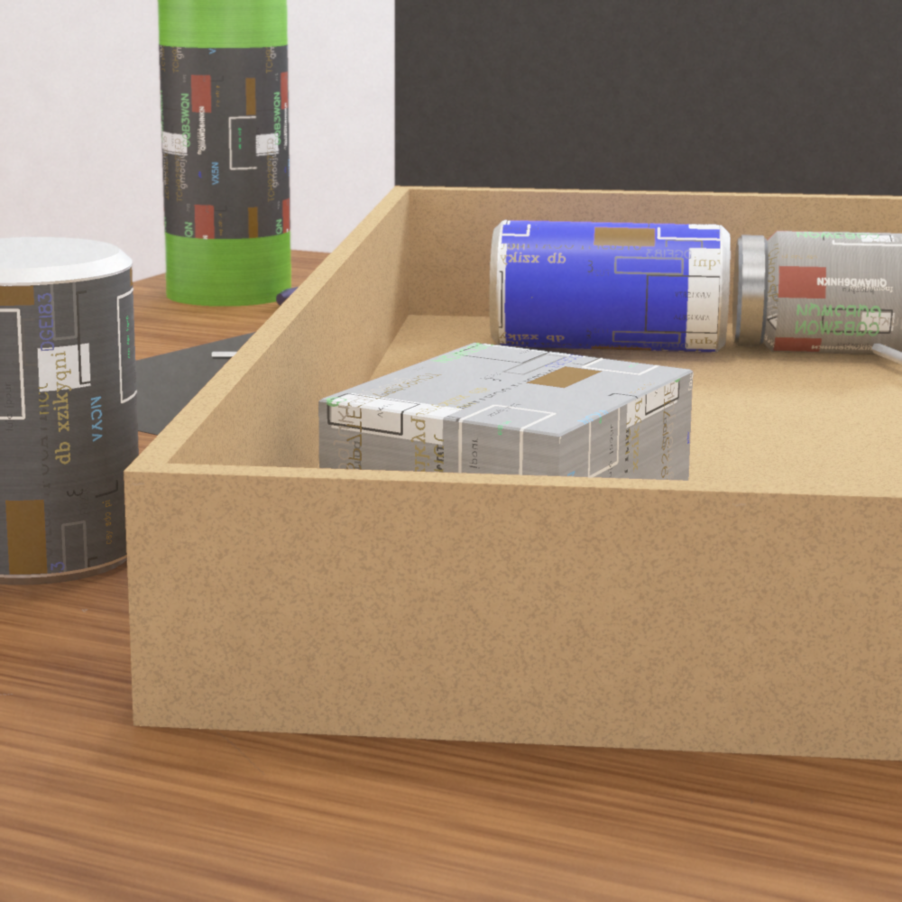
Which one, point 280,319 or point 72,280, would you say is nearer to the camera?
point 72,280

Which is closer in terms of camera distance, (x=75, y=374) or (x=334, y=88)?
(x=75, y=374)

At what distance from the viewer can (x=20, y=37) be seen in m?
3.958

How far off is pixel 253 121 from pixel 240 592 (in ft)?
2.100

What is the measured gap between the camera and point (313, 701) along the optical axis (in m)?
0.551

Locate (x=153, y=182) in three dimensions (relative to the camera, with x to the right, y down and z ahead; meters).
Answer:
(-0.613, -0.553, 4.053)

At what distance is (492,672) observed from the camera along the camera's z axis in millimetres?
544

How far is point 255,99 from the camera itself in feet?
3.731

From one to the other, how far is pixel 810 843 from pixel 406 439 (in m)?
0.244

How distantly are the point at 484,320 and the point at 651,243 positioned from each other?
138mm

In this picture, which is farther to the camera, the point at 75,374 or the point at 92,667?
the point at 75,374

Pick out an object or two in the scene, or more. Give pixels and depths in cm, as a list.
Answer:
- can (610, 286): 99.9 cm

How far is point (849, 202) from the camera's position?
3.556ft

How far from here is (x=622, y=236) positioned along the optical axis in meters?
1.008

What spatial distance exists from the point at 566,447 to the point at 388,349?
383mm

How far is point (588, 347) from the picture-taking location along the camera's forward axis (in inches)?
40.49

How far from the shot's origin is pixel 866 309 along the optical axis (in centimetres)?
99.7

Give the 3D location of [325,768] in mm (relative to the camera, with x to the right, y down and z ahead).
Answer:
(-34, 86, 533)
